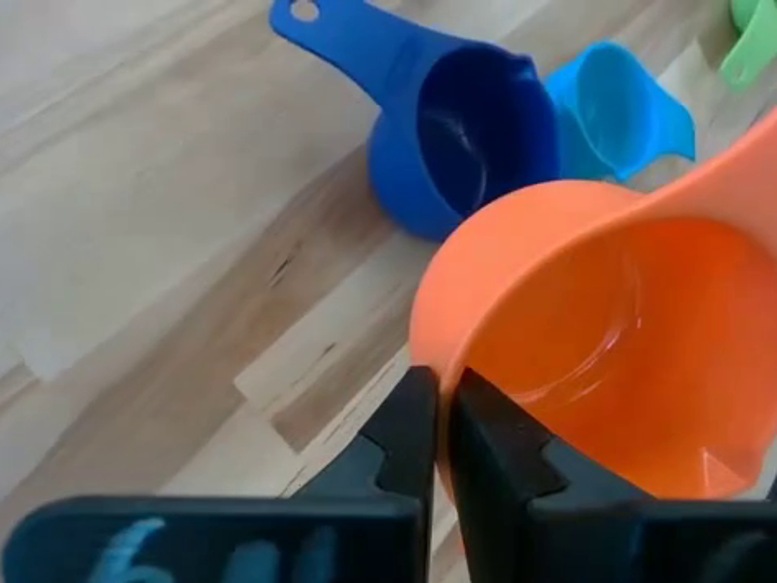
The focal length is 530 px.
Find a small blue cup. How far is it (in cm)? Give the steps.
Location: (625, 123)
Endpoints: (608, 44), (632, 173)
Size in the image = √((632 - 608)² + (173 - 44)²) = 131 px
Physical size ≈ 7.2 cm
Depth = focal length × physical size / size in the image = 530 × 7.2 / 131 = 29.1 cm
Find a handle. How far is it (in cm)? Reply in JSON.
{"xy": [383, 50], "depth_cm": 20.4}
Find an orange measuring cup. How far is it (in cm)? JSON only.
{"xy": [634, 306], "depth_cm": 13.7}
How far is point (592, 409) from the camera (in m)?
0.14
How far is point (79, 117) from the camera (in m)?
0.20
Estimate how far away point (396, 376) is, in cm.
25.9
